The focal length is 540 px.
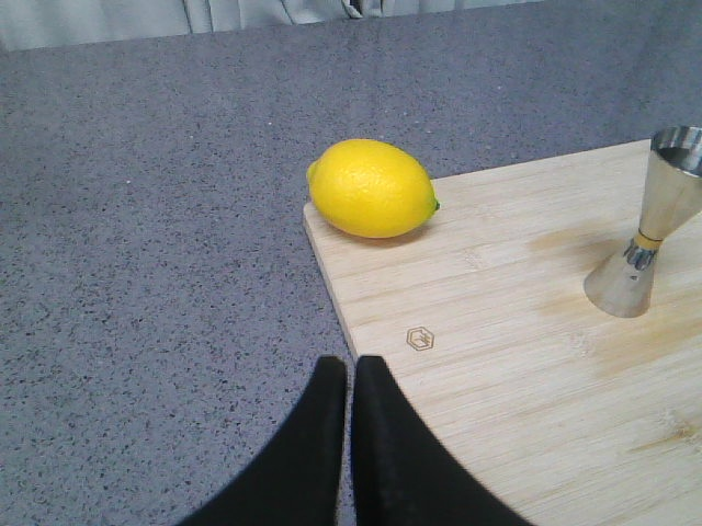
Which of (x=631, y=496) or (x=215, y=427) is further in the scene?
(x=215, y=427)

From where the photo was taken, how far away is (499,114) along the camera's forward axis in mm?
534

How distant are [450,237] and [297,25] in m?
0.390

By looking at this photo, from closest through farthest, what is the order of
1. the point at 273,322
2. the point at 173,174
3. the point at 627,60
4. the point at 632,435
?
the point at 632,435 → the point at 273,322 → the point at 173,174 → the point at 627,60

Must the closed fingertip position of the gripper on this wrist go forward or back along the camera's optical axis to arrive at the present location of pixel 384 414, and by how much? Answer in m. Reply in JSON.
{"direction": "back", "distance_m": 0.028}

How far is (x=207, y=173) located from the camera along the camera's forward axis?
1.495ft

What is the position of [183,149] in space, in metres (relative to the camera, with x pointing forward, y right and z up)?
(0.477, -0.148, 0.080)

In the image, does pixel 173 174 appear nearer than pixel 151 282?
No

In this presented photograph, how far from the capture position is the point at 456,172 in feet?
1.541

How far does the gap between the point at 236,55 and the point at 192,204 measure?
0.241m

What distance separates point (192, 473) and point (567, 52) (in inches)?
23.01

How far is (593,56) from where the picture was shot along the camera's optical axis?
623mm

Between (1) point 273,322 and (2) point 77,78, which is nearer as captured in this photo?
(1) point 273,322

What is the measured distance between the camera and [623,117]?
0.537 meters

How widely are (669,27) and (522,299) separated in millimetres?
532

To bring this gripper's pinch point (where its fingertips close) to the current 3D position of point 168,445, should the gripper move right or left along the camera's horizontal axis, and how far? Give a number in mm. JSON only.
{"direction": "left", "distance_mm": 99}

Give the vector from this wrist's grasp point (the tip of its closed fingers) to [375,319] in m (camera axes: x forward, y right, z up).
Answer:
(0.219, 0.015, -0.016)

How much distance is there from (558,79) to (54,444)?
21.96 inches

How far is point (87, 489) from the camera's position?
0.279 metres

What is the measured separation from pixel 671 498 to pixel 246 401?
22.7cm

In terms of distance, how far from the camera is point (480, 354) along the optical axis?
1.055 ft

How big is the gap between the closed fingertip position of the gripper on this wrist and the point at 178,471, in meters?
0.212

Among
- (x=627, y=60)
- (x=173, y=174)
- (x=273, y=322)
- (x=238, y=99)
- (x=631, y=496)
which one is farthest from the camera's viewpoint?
(x=627, y=60)

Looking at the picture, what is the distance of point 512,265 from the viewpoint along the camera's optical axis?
1.221 ft

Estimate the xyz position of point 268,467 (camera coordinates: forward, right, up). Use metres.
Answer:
(0.073, -0.011, -0.030)

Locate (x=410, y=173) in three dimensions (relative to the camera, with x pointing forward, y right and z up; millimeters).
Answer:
(349, 38, 43)

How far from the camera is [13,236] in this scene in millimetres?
398
